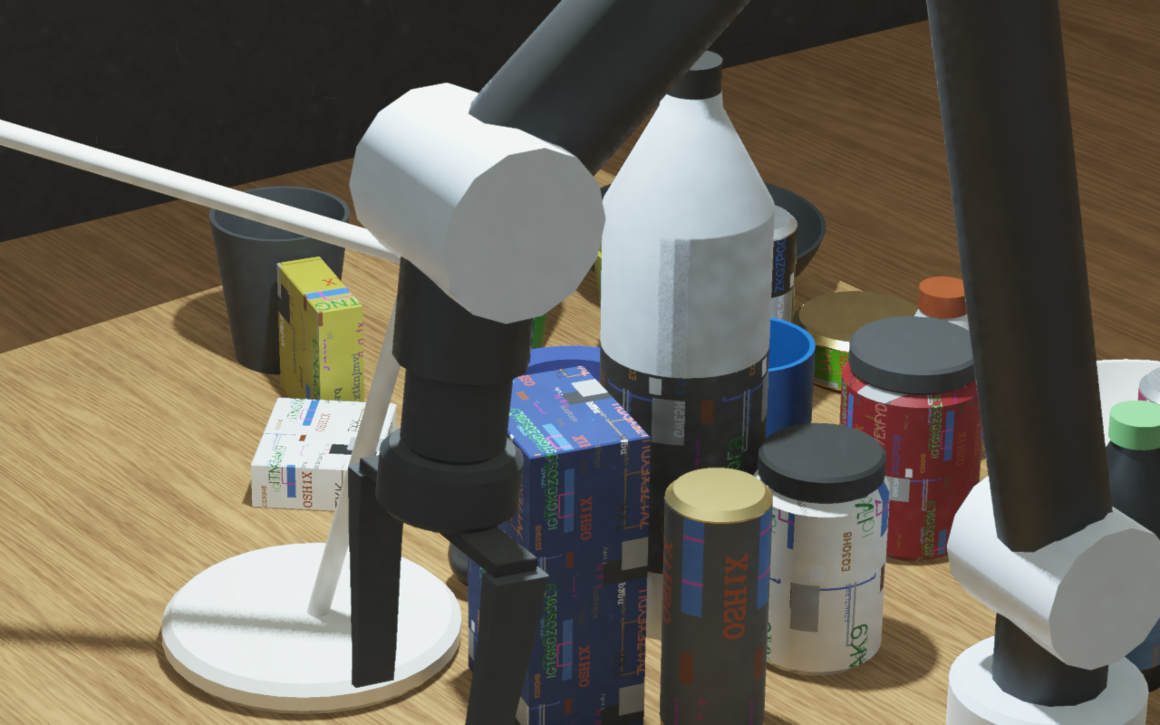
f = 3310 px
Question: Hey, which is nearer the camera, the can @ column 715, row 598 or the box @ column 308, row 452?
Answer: can

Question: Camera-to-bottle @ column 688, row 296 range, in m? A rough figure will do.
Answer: 1.7

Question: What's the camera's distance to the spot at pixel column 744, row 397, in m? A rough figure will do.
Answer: 1.7

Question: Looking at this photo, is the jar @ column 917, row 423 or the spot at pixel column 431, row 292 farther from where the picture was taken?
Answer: jar @ column 917, row 423

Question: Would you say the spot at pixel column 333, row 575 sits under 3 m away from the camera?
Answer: yes

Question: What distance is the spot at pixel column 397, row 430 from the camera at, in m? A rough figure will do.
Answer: 1.4

